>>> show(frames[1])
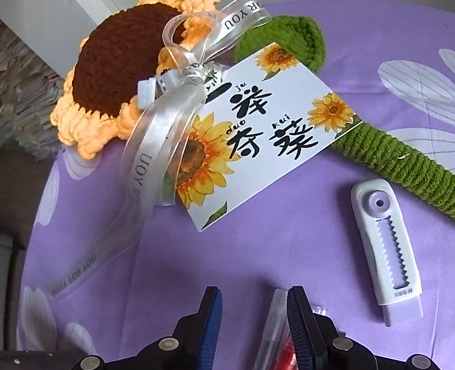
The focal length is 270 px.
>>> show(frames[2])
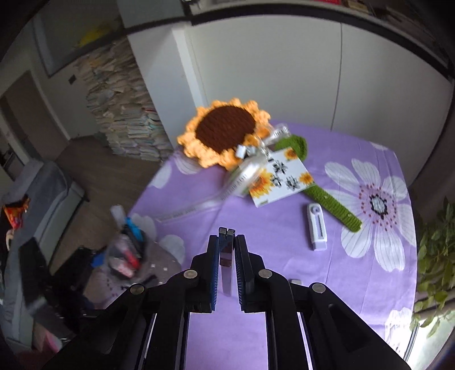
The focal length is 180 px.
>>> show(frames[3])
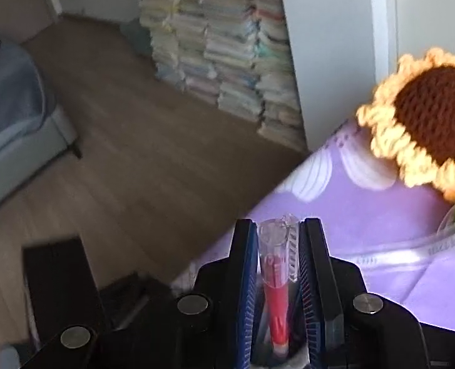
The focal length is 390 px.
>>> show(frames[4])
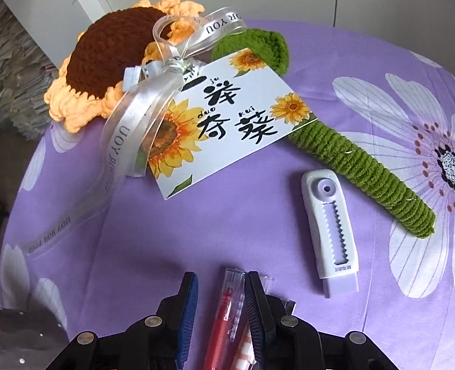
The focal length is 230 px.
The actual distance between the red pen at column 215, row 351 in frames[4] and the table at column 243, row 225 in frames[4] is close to seventy-nine millimetres.
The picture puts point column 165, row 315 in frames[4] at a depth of seventy-eight millimetres.
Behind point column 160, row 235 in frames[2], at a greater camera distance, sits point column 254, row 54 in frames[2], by one hundred fifty-seven millimetres.
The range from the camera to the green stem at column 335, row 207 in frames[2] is two hundred forty millimetres.
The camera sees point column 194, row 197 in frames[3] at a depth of one thousand one hundred ninety-eight millimetres.
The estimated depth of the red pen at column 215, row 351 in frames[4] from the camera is one hundred three millimetres.
